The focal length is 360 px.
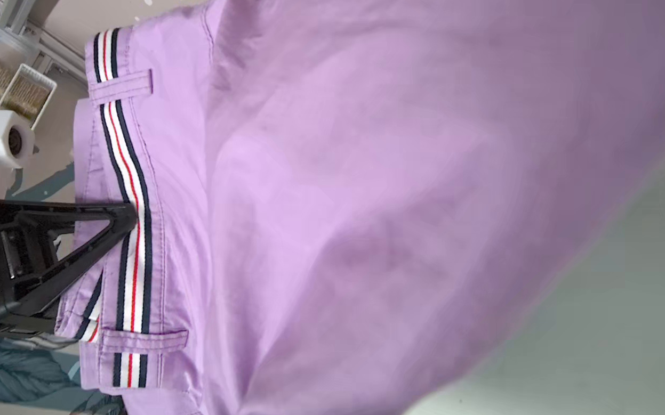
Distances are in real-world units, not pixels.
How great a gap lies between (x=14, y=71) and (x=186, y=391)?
56.6 centimetres

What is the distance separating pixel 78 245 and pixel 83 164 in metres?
0.049

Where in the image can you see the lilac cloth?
(419, 173)

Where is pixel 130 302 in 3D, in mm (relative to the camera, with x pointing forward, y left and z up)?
(202, 125, -55)

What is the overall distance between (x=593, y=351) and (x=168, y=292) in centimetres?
31.5

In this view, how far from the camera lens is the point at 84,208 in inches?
7.77

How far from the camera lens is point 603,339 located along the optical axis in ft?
1.020

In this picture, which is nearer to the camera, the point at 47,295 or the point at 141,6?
the point at 47,295

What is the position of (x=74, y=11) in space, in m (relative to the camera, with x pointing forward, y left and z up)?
(0.555, 0.448, 0.320)

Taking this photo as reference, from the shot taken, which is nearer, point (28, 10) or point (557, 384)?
point (557, 384)

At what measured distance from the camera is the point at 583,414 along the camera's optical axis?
0.973 feet

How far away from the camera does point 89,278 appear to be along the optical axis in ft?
0.657

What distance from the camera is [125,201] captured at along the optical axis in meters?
0.211

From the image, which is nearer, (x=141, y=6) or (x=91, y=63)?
(x=91, y=63)

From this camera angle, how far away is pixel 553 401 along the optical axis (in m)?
0.308

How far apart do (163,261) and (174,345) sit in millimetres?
50

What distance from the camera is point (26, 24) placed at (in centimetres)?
53.9

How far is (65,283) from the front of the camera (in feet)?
0.612
